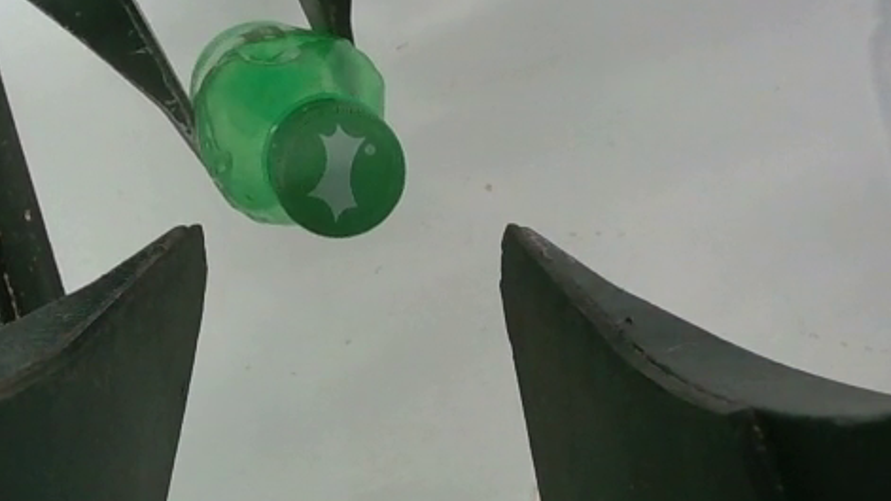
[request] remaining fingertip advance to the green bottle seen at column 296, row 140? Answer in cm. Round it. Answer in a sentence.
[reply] In the gripper's forward direction, the gap from the tips to the green bottle seen at column 296, row 140 measures 2 cm.
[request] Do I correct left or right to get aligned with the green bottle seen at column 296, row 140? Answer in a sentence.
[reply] With respect to the fingers, the green bottle seen at column 296, row 140 is located on the left.
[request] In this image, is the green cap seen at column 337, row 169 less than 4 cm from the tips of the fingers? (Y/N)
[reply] Y
